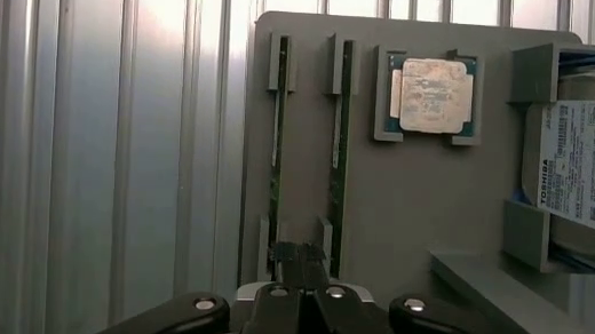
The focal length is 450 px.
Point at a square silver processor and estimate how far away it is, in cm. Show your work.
Location: (437, 86)
Edge pixels: (434, 133), (437, 60)
Span in the image = sqrt((437 - 434)^2 + (133 - 60)^2) = 73 px
Physical span ≈ 4.3 cm
Distance = focal length * physical span / span in the image = 450 * 4.3 / 73 = 26.5 cm
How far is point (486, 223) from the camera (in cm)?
27.9
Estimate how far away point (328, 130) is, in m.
0.277
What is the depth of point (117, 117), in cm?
28.1
